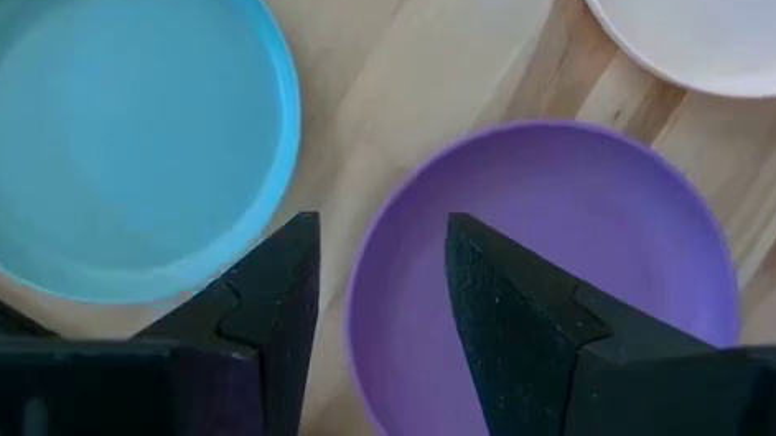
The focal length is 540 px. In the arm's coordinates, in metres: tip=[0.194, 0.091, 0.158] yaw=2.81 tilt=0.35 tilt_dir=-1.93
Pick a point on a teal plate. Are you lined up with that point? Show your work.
Teal plate: at (109, 106)
Going straight down, the gripper lands at: (359, 179)
Offset right in the image ≈ -0.129 m
Offset up in the image ≈ 0.039 m
Image right, in the arm's axes = (cos(yaw), sin(yaw)) = (cos(2.81), sin(2.81)) = (-0.946, 0.326)
Image up, in the arm's axes = (-sin(yaw), cos(yaw)) = (-0.326, -0.946)
Move = offset right × image right + offset up × image up = -0.129 × (-0.946, 0.326) + 0.039 × (-0.326, -0.946) = (0.109, -0.079) m
Target = tip + move = (0.194, 0.091) + (0.109, -0.079) = (0.303, 0.012) m
Length of the move = √(0.109² + (-0.079)²) = 0.135 m
Lined up (within 0.02 m)? 0.135 ≥ 0.02, so no
